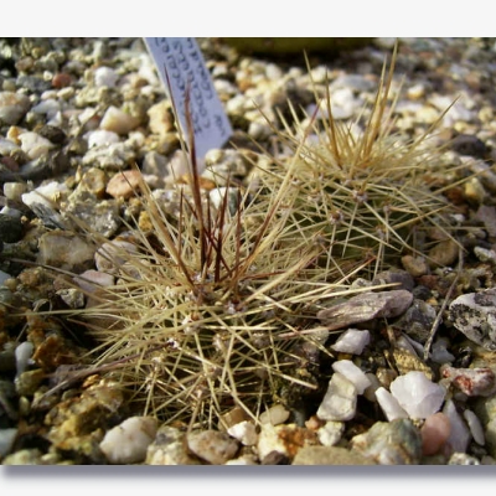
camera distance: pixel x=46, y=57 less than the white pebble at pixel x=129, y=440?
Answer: No.
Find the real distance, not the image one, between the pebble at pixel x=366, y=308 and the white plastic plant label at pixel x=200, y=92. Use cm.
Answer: 8.9
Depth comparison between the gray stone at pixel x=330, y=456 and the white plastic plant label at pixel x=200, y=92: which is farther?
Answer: white plastic plant label
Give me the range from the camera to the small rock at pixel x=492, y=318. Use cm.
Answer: 23.7
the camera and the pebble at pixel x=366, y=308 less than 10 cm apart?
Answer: No.
